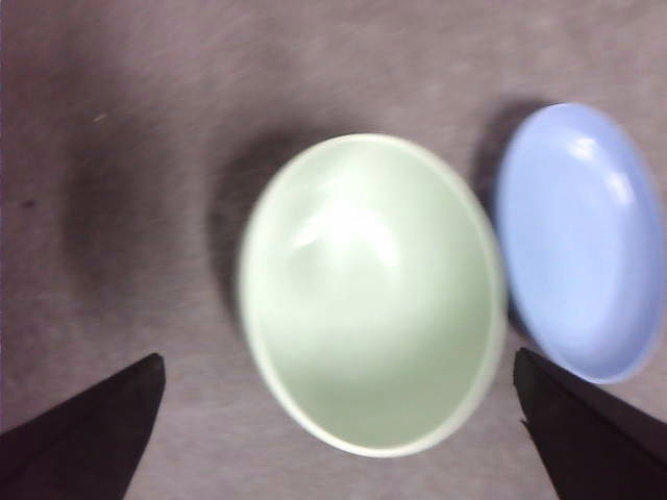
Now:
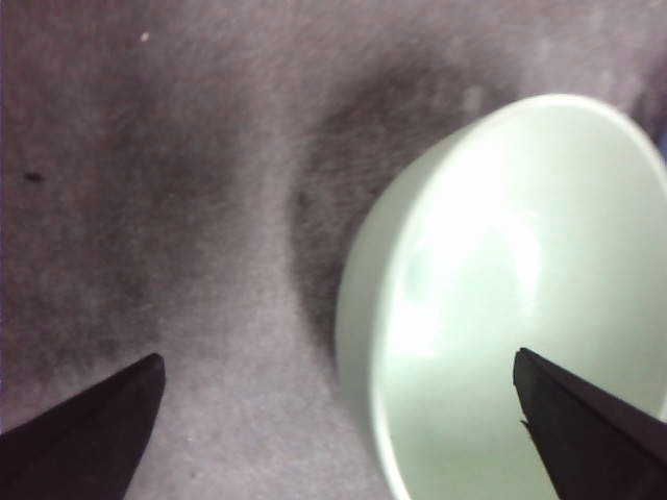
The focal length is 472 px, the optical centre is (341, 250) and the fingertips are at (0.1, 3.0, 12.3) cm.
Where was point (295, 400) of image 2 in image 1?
[220, 360]
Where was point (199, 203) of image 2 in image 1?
[141, 219]
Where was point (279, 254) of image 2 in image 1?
[200, 254]
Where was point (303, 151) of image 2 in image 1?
[214, 185]
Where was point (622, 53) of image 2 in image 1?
[461, 113]
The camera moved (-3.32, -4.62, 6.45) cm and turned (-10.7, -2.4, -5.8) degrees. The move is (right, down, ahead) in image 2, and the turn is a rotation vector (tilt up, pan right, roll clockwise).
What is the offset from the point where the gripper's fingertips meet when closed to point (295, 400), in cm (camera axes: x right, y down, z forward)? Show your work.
Same point in image 1: (220, 360)
Lens distortion: small
With the camera's turn undone = (220, 360) rotated by (10.7, 2.4, 5.8) degrees = (238, 258)
Disparity in y = 258 - 400 = -142 px
Pixels from centre = 258 - 250 = 8 px
Depth = (focal length * move down - pixels from centre * move ahead) / disparity = (472 * (-4.62) - 8 * 6.45) / (-142) = (-2180.64 - 51.6) / (-142) = -2232.24 / (-142) = 15.7 cm
Right of the camera = (x - centre x) * depth / focal length = (295 - 341) * 15.7 / 472 = -1.5 cm
Down from the camera = (y - centre y) * depth / focal length = (400 - 250) * 15.7 / 472 = 5.0 cm
From the fingertips = (right, down, depth) - fingertips = (-1.5, 5.0, 15.7) - (0.1, 3.0, 12.3) = (-1.6, 2.0, 3.4) cm
Is that point where the fingertips would close? no
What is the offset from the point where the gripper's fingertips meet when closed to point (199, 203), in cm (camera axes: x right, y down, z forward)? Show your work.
Same point in image 1: (141, 219)
Lens distortion: small
With the camera's turn undone = (141, 219) rotated by (10.7, 2.4, 5.8) degrees = (166, 110)
Disparity in y = 110 - 203 = -93 px
Pixels from centre = 110 - 250 = -140 px
Depth = (focal length * move down - pixels from centre * move ahead) / disparity = (472 * (-4.62) - (-140) * 6.45) / (-93) = (-2180.64 - (-903)) / (-93) = -1277.64 / (-93) = 13.7 cm
Right of the camera = (x - centre x) * depth / focal length = (199 - 341) * 13.7 / 472 = -4.1 cm
Down from the camera = (y - centre y) * depth / focal length = (203 - 250) * 13.7 / 472 = -1.4 cm
From the fingertips = (right, down, depth) - fingertips = (-4.1, -1.4, 13.7) - (0.1, 3.0, 12.3) = (-4.2, -4.4, 1.4) cm
Is that point where the fingertips would close? no
